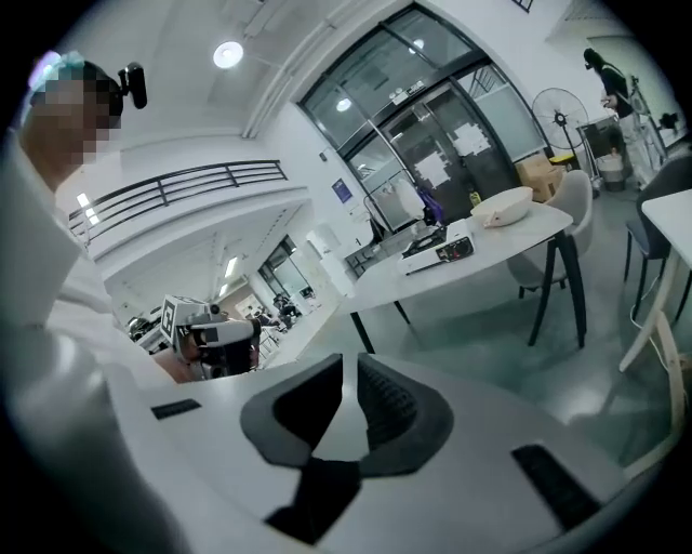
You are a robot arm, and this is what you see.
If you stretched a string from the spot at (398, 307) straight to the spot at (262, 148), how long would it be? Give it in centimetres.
Around 450.4 centimetres.
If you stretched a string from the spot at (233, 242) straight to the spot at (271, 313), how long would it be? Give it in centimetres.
Around 255.4 centimetres.
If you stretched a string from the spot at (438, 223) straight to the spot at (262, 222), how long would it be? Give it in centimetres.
Around 378.3 centimetres.
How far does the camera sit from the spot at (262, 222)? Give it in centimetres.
Around 356.4 centimetres.
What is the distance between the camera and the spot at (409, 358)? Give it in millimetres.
Around 1168 millimetres.
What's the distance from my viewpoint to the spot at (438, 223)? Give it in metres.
Around 2.406 metres.
